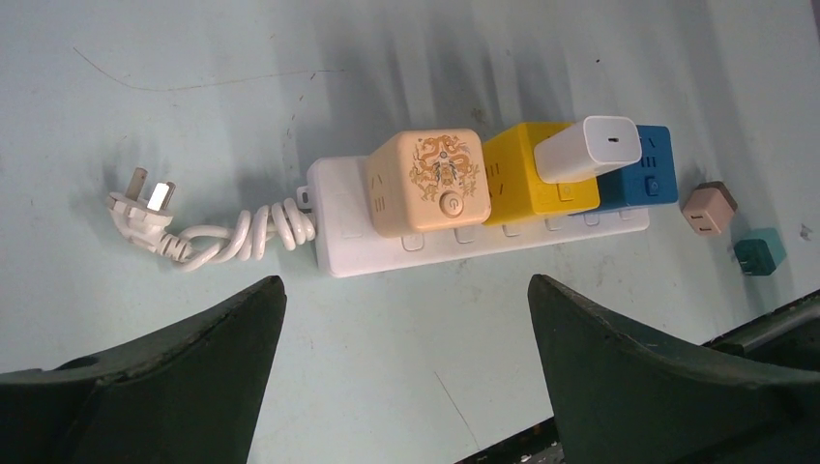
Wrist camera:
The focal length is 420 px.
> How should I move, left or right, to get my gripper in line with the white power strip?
left
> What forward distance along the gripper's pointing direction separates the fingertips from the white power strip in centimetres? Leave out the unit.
8.0
